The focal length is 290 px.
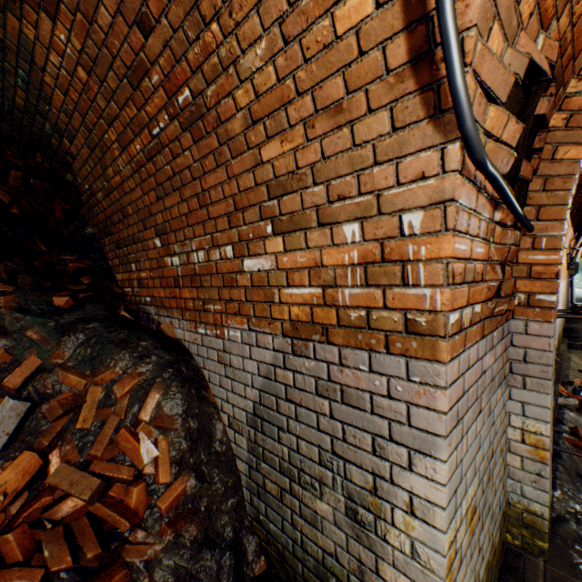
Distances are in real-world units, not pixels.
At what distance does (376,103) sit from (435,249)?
1.88ft

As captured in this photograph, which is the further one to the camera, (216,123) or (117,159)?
(117,159)

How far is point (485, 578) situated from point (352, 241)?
199cm

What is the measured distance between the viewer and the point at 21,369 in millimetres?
2076

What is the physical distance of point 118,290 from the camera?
11.9 feet

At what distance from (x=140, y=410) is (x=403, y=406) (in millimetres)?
1788

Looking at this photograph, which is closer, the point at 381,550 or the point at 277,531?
the point at 381,550

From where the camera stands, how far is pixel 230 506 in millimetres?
1930

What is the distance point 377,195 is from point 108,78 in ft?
6.94

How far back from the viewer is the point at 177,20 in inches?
56.9

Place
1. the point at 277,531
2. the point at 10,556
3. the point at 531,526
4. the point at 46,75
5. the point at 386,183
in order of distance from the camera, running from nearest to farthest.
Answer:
1. the point at 386,183
2. the point at 10,556
3. the point at 277,531
4. the point at 531,526
5. the point at 46,75

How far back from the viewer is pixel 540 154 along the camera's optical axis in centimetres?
170

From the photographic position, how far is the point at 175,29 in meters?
1.48

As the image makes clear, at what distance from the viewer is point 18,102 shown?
2828 mm

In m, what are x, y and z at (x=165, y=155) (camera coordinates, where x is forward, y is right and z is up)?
(2.10, -0.90, 0.98)

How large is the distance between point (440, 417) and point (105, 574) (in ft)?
6.11

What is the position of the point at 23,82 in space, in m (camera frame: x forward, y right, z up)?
(2.54, -2.34, 1.82)

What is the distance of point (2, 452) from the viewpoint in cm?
194

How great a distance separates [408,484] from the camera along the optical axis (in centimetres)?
117

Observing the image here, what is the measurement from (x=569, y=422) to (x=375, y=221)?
5.11 meters

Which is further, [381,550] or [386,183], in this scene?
[381,550]

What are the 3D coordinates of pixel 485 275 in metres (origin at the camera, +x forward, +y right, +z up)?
(1.33, 0.89, 0.07)

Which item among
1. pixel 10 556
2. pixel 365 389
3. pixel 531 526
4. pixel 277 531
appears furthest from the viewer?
pixel 531 526
